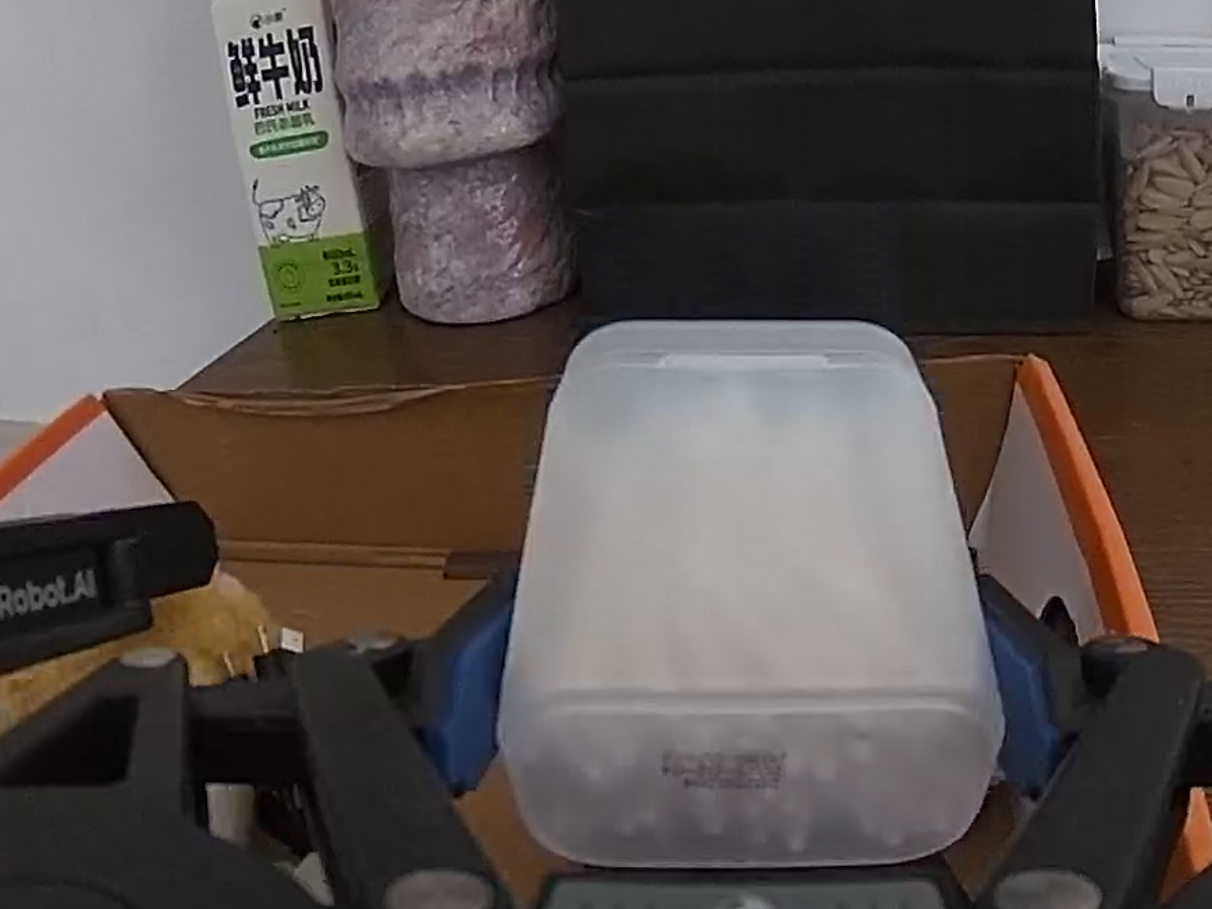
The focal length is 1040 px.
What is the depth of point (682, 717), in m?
0.10
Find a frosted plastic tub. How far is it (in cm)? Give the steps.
Location: (747, 597)
Opposite edges: (516, 595), (978, 595)
Size in pixels = 978 − 516 = 462 px
True size ≈ 5.1 cm
Distance from the camera = focal length × true size / size in pixels = 1040 × 5.1 / 462 = 11.5 cm
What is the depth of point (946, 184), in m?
0.47
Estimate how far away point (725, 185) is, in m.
0.49
